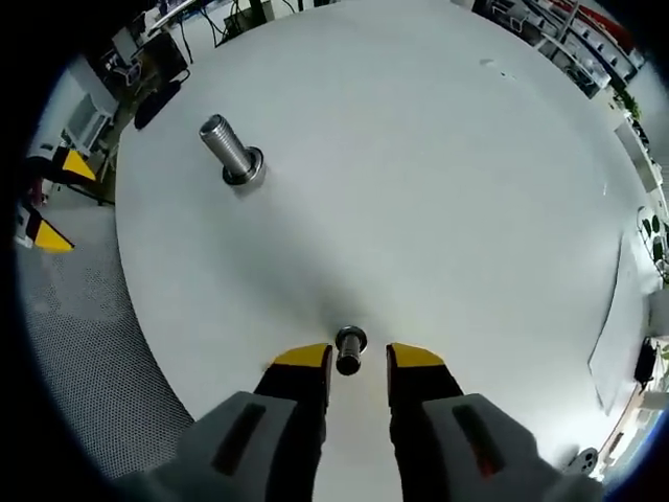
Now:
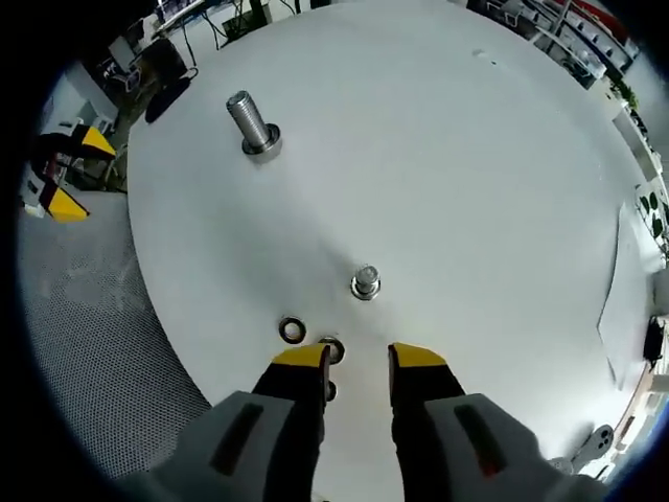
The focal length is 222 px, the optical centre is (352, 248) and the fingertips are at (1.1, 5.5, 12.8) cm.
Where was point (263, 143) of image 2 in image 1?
[246, 172]
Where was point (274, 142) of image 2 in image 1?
[257, 171]
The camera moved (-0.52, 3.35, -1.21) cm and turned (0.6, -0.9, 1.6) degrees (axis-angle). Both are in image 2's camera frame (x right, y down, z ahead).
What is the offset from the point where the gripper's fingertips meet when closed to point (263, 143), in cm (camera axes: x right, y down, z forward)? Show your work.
Same point in image 1: (246, 172)
Lens distortion: too large to triangulate
Depth by eye ≈ 15.8 cm
Right of the camera ≈ -7.3 cm
Down from the camera ≈ -8.7 cm
Offset = (right, down, depth) − fingertips = (-7.3, -8.7, 15.8) − (1.1, 5.5, 12.8) = (-8.4, -14.2, 3.0) cm
Between the fingers? no
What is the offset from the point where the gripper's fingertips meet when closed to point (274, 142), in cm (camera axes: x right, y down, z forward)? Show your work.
Same point in image 1: (257, 171)
Lens distortion: too large to triangulate
Depth by eye ≈ 16.0 cm
Right of the camera ≈ -6.5 cm
Down from the camera ≈ -8.8 cm
Offset = (right, down, depth) − fingertips = (-6.5, -8.8, 16.0) − (1.1, 5.5, 12.8) = (-7.6, -14.3, 3.2) cm
Between the fingers? no
